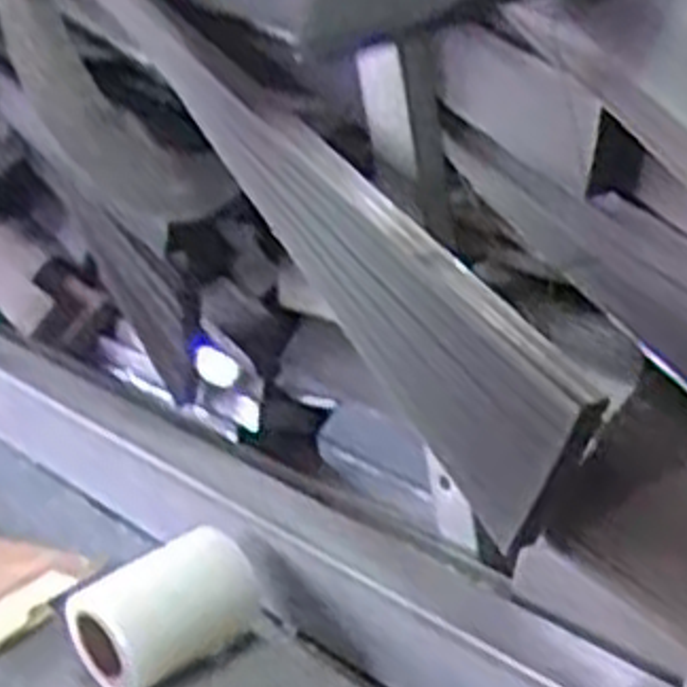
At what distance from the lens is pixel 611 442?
2.332 ft

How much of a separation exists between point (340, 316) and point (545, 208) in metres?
0.132

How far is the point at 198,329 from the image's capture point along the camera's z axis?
1.164m

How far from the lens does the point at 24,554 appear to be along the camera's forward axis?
117.3 centimetres

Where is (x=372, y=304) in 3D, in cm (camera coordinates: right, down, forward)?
(1.6, -2.1, 78.3)

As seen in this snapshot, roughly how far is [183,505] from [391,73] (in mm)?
415

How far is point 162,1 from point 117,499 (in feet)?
1.411

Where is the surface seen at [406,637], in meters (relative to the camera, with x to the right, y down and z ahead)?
(0.039, 0.182, 0.885)

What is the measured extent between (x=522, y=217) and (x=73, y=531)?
0.646m

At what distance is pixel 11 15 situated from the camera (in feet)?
3.425

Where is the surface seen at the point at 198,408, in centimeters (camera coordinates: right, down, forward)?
(-11.7, 5.3, 117.3)

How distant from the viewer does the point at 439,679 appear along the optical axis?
2.901ft

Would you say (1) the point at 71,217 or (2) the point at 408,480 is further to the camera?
(1) the point at 71,217

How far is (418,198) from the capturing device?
2.709 feet

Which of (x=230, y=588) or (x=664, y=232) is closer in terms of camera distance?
(x=664, y=232)

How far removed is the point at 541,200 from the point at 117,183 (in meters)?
0.394

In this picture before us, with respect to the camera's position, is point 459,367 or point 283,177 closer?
point 459,367

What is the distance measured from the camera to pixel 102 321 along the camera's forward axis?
137.3 cm

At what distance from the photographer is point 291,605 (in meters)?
1.004

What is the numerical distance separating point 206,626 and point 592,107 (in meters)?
0.476

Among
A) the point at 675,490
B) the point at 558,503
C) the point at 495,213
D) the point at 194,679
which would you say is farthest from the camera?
the point at 194,679

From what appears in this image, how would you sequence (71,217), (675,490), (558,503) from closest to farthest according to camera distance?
(675,490), (558,503), (71,217)

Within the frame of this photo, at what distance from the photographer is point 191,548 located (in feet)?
3.297
